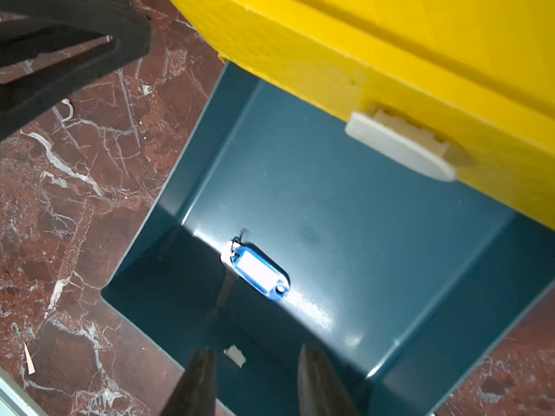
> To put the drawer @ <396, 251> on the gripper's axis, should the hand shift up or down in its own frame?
down
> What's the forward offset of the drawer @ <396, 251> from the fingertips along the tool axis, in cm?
approximately 11.2 cm
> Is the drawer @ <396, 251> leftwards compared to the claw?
nope
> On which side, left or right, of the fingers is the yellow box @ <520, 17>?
right
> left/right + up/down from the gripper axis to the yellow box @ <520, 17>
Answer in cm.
5.9 cm right / 8.6 cm up
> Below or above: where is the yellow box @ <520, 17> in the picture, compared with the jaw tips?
above
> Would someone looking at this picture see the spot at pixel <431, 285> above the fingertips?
yep
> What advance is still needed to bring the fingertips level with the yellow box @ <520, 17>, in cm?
approximately 1.8 cm
